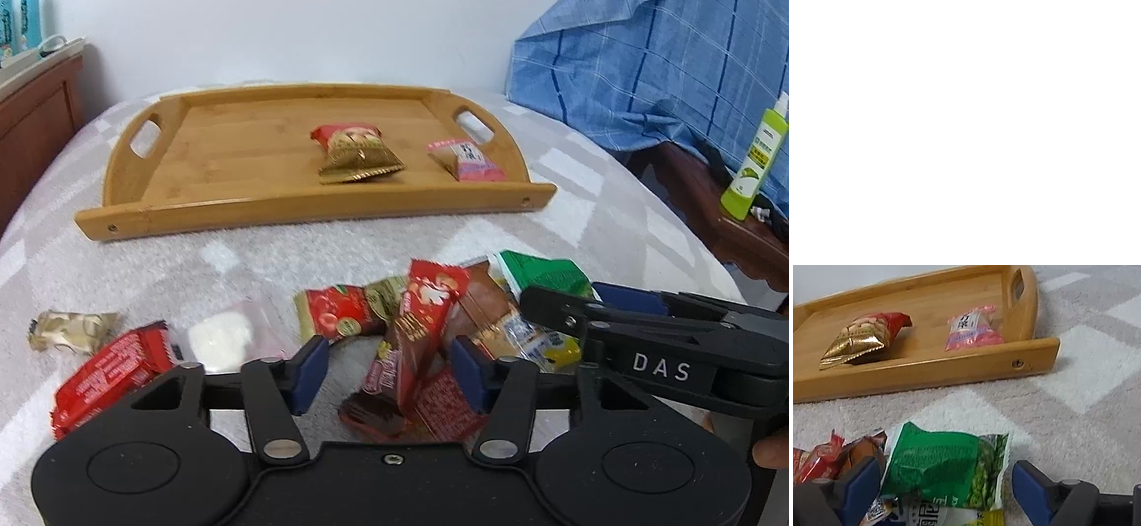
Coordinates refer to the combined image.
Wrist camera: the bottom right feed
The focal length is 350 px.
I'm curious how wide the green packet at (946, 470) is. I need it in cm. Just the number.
3.6
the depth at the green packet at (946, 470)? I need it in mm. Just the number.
156
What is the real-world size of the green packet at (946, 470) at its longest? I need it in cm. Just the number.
5.3
